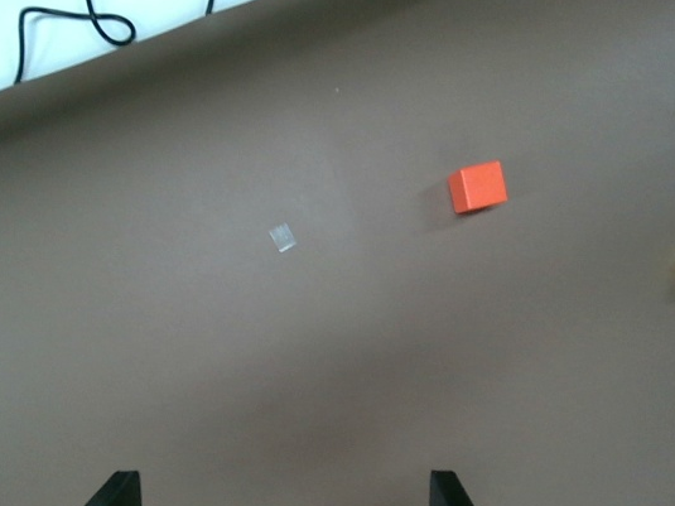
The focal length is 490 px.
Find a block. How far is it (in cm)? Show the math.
Position in the image: (475, 184)
Edge pixels: (449, 193), (503, 181)
Span in the image = sqrt((503 - 449)**2 + (193 - 181)**2) = 55 px
Physical span ~ 6.5 cm
Distance = focal length * physical span / span in the image = 490 * 6.5 / 55 = 57.9 cm
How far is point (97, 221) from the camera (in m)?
0.60
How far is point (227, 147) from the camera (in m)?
0.60
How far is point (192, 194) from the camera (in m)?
0.60
